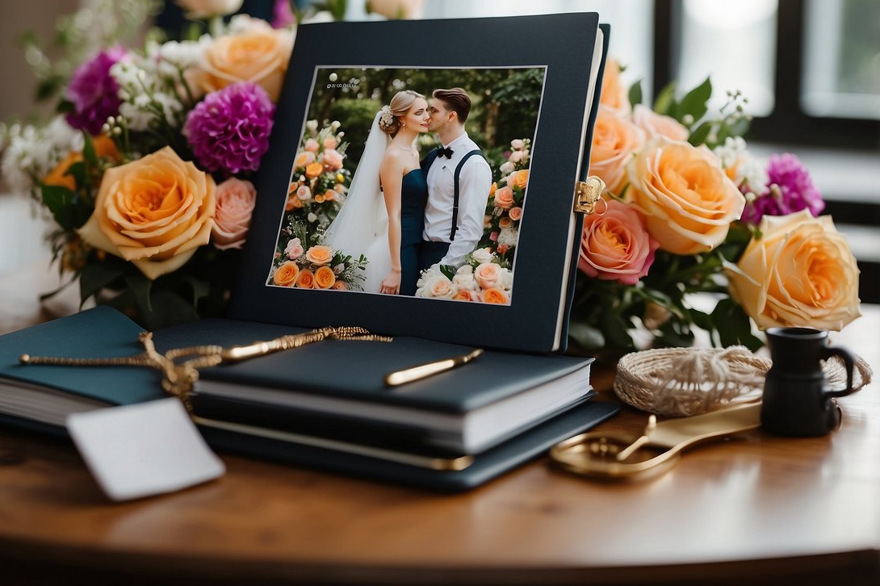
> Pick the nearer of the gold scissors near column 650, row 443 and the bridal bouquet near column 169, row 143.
the gold scissors
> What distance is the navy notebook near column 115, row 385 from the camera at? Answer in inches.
31.6 in
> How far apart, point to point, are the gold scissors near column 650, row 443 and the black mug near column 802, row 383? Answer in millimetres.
100 mm
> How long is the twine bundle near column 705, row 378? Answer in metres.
0.159 m
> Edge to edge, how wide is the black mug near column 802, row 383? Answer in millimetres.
64 mm
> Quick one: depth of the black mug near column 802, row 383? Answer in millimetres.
811 mm
